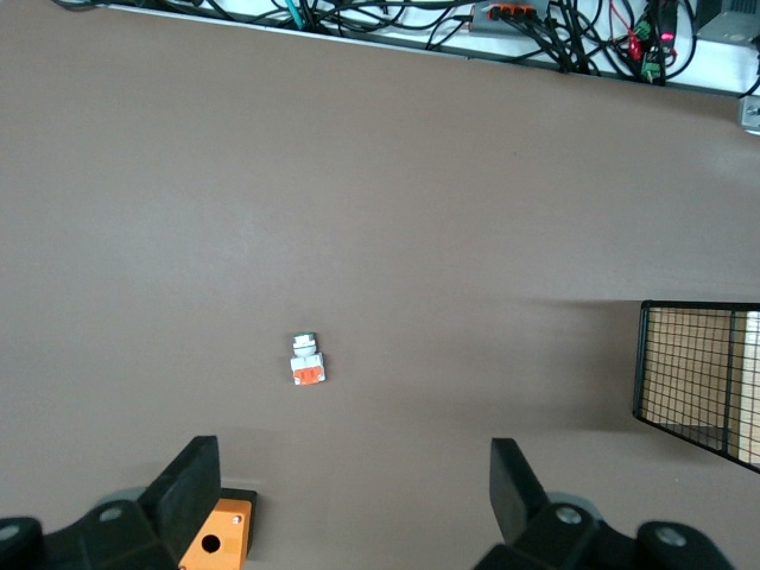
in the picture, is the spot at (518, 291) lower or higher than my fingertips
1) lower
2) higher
2
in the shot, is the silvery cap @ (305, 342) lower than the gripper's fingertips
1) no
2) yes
1
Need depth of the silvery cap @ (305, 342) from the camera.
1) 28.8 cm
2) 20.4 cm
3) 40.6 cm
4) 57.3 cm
4
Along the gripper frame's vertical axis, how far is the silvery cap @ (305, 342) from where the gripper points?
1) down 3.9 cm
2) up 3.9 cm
1
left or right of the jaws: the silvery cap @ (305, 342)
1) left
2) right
1
